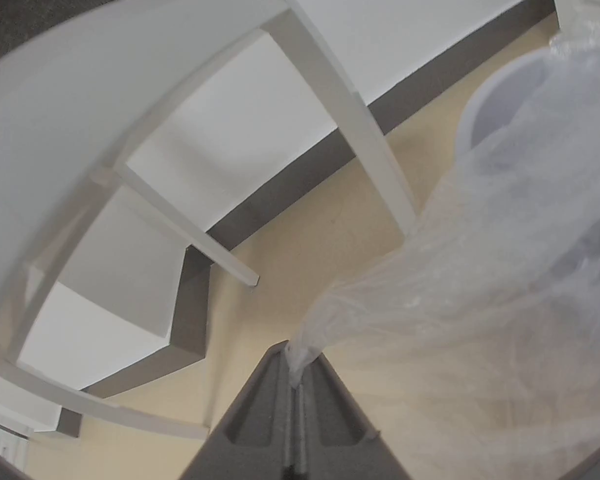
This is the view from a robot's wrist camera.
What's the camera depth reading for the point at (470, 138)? Approximately 12.8 centimeters
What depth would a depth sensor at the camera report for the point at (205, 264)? Approximately 71.5 centimeters
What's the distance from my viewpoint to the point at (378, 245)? Approximately 43.1 centimeters
